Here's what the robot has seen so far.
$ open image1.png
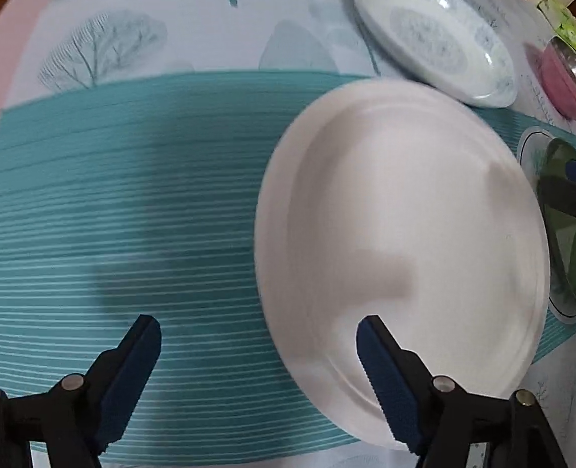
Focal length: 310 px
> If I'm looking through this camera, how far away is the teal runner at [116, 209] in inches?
5.7 inches or so.
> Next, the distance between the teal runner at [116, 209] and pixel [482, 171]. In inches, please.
approx 9.9 inches
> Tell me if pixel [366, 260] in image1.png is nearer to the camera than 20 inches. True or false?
True.
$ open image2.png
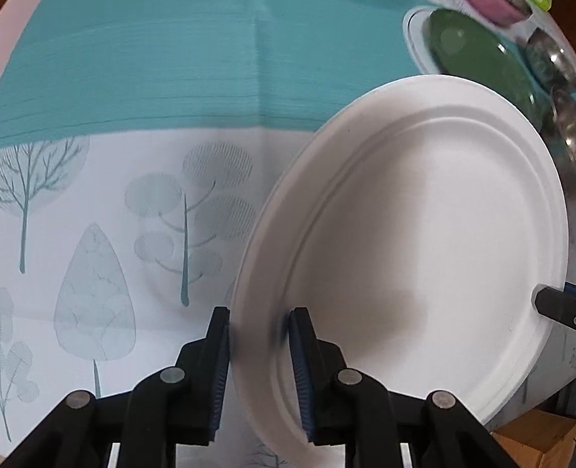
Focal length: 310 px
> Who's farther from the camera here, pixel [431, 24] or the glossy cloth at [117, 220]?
The farther one is pixel [431, 24].
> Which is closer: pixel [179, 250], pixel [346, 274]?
Pixel [346, 274] is the nearer one.
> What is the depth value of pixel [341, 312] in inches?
Close to 5.4 inches.
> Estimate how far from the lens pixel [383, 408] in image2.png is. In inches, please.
Depth: 2.6 inches.
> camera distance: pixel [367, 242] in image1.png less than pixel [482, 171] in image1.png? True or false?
True.
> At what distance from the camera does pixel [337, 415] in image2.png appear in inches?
It's about 2.7 inches away.
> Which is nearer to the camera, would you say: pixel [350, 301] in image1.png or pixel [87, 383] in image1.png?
Going with pixel [87, 383] in image1.png.
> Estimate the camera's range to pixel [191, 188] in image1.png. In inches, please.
That's 6.1 inches.
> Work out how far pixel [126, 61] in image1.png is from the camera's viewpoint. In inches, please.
That's 6.5 inches.
